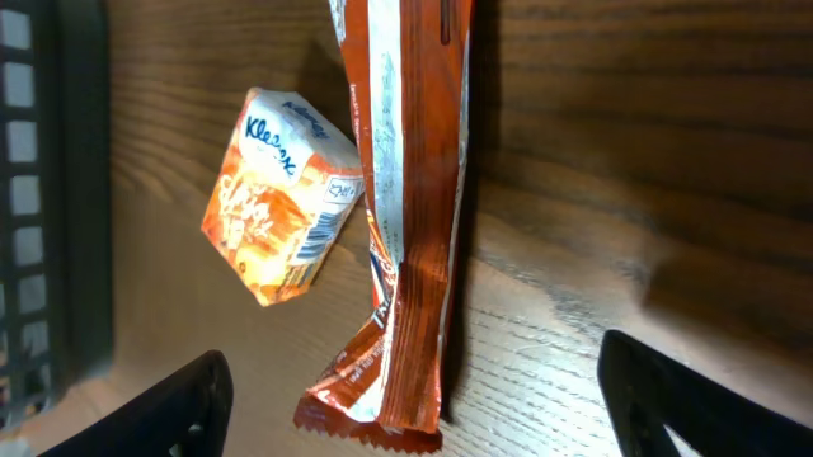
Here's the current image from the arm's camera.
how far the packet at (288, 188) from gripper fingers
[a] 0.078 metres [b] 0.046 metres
a
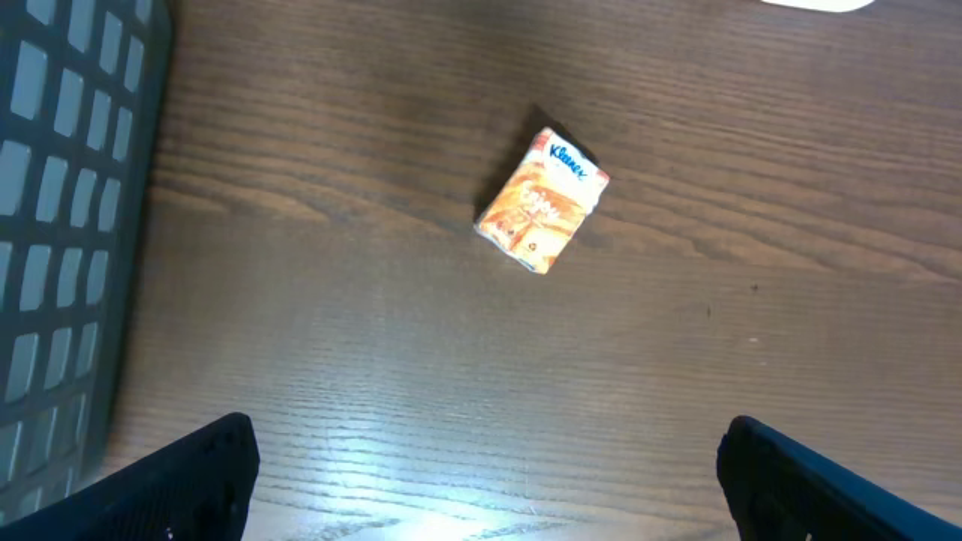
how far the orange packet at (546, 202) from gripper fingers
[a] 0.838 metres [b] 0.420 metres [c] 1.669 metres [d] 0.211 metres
d
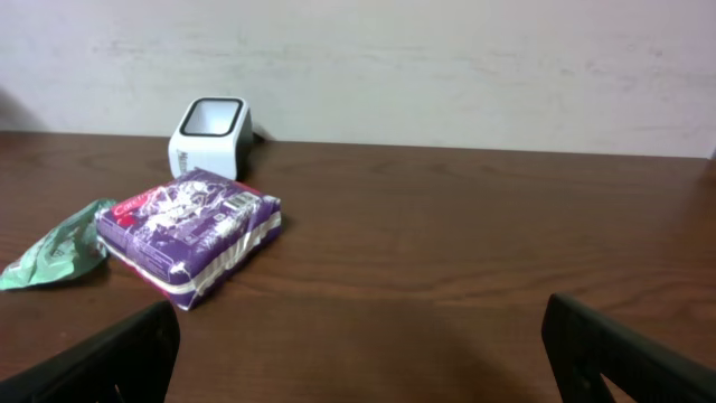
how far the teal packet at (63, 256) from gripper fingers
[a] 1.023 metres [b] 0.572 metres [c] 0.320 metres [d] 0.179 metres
c
